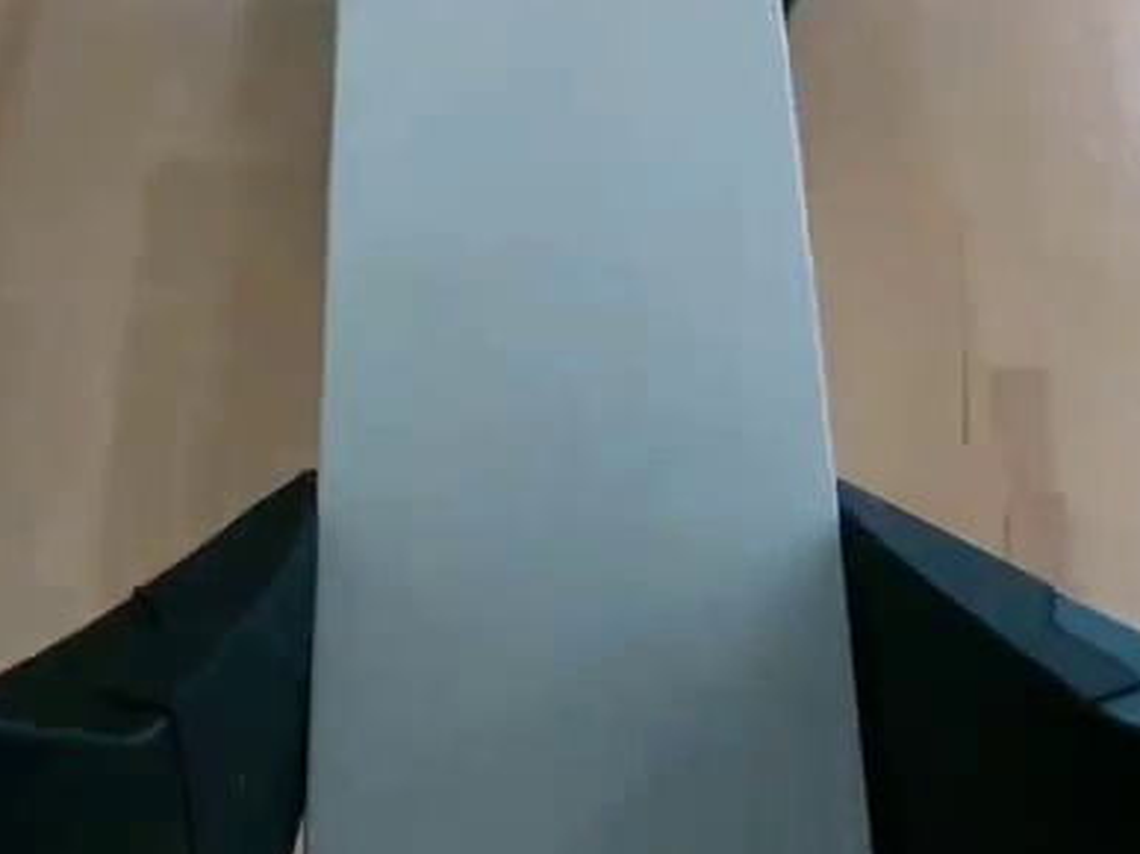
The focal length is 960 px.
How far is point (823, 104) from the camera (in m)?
0.222
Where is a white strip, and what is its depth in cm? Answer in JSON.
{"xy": [578, 363], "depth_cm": 9.2}
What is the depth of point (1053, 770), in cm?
6.2
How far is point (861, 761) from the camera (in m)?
0.085
